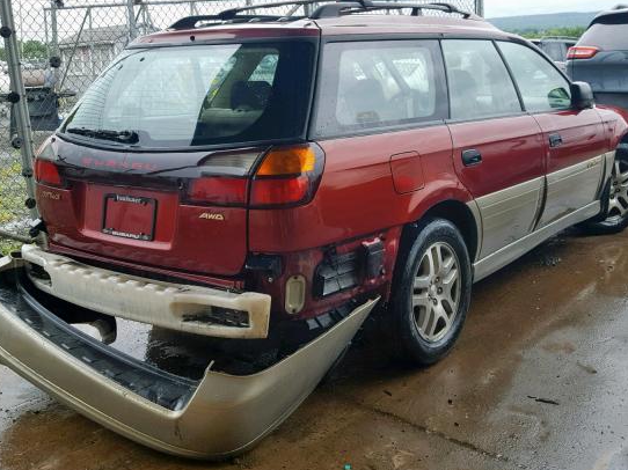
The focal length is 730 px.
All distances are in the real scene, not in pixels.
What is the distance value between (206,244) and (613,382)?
2.13 m

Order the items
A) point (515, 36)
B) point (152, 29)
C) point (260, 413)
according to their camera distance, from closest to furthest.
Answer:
1. point (260, 413)
2. point (515, 36)
3. point (152, 29)

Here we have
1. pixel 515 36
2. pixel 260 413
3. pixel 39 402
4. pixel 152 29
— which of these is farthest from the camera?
pixel 152 29

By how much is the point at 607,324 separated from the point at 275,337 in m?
2.29

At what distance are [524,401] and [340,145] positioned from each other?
58.9 inches

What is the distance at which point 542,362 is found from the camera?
380 cm

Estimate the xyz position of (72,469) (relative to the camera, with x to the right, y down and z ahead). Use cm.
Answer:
(-98, 95, 295)

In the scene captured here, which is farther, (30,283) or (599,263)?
(599,263)

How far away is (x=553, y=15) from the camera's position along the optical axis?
53263 mm

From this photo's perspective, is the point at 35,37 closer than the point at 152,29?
Yes

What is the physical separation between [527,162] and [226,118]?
214 centimetres

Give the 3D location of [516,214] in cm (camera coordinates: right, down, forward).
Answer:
(122, -12, 437)

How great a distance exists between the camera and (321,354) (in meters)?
2.99

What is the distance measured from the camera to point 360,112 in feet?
10.8

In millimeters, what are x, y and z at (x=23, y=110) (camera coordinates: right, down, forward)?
(-1913, -821, 4779)

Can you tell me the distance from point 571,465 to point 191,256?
1.73m

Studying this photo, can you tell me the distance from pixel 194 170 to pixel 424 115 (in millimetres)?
1364

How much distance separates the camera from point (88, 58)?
9250mm

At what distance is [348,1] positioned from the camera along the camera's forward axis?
12.5ft

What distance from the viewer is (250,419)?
9.06 feet

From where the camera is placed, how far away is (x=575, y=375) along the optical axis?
365 centimetres

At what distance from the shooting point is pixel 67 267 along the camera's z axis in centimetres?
324

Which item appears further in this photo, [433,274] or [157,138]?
[433,274]
